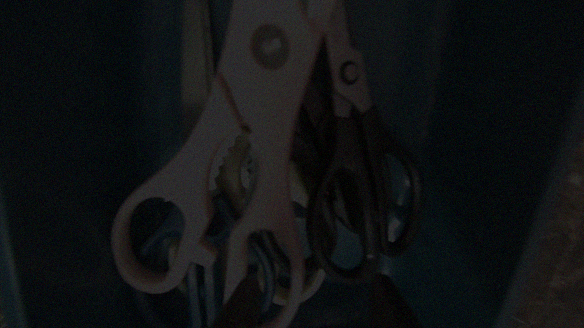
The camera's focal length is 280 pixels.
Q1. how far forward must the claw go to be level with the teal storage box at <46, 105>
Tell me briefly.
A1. 0.012 m along the approach axis.

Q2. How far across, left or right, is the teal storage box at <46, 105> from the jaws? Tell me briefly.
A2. Just about 0.077 m to the left.

